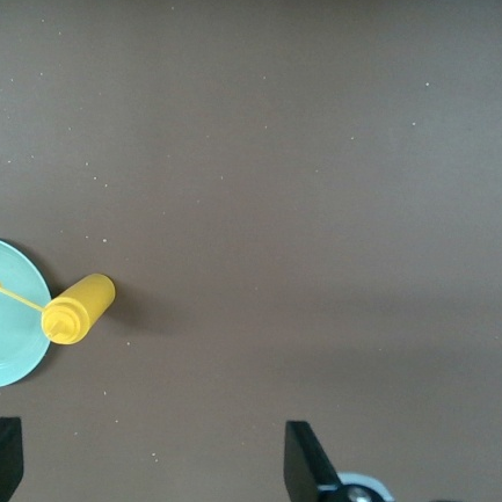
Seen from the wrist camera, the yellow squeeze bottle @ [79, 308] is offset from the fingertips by 9cm to the left.
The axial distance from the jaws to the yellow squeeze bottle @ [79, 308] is 27cm.
